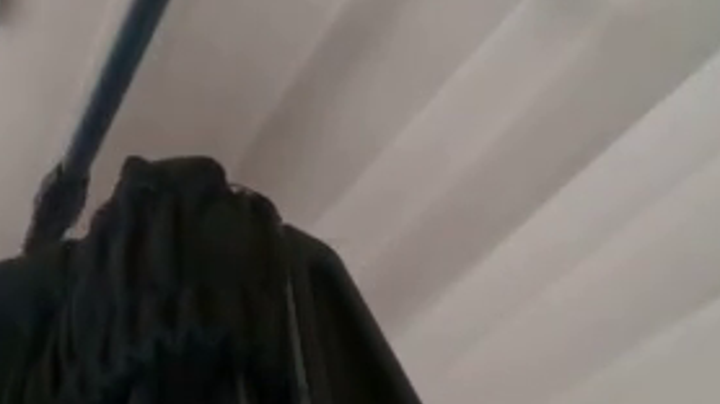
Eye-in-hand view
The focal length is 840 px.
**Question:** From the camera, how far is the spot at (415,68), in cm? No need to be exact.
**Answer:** Around 85 cm.

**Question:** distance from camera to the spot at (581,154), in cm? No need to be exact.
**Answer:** I'd estimate 86 cm.

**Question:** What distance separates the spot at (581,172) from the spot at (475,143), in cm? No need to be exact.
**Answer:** Estimated: 10 cm.

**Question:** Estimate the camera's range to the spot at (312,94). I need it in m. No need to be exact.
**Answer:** 0.91 m.

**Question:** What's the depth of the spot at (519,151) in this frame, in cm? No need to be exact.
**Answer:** Estimated at 88 cm.

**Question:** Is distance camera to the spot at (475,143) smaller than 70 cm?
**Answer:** no

